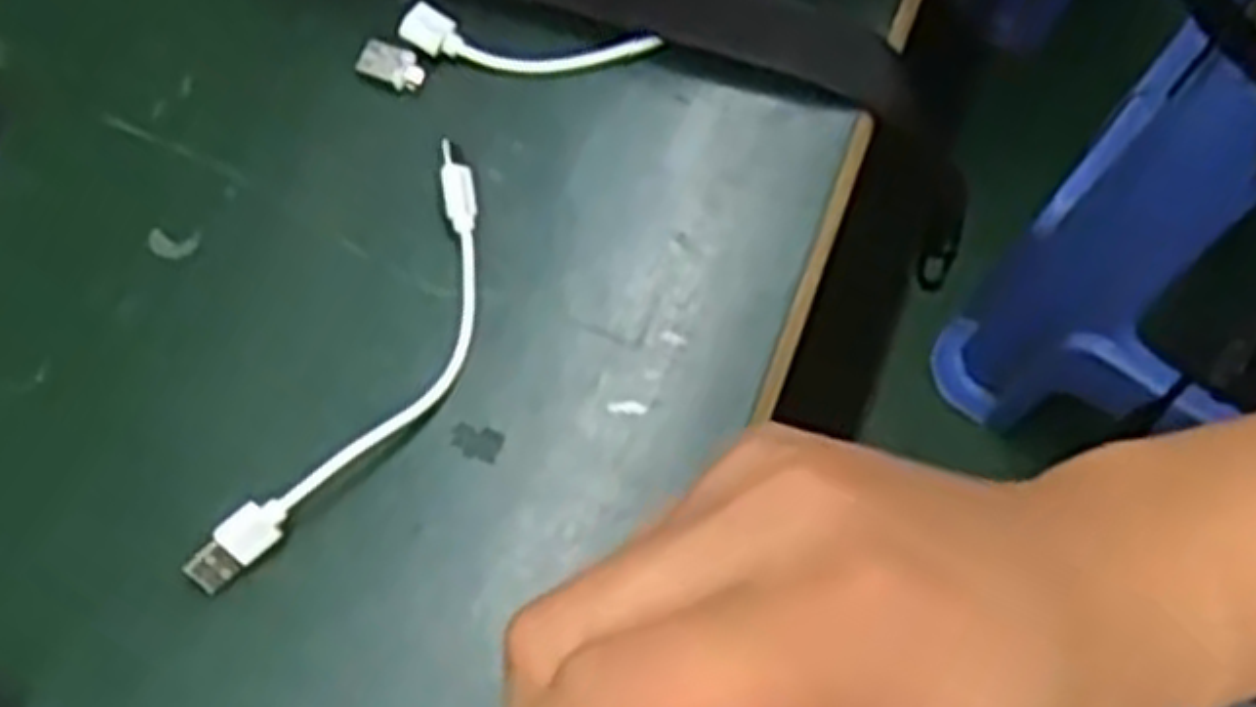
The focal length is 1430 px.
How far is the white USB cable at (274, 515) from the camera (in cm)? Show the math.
Endpoints: (472, 170), (210, 596)
Physical size: about 14.0 cm
Size in pixels = sqrt((472 - 210)^2 + (596 - 170)^2) = 500 px
Distance = focal length * physical size / size in pixels = 1430 * 14.0 / 500 = 40.0 cm
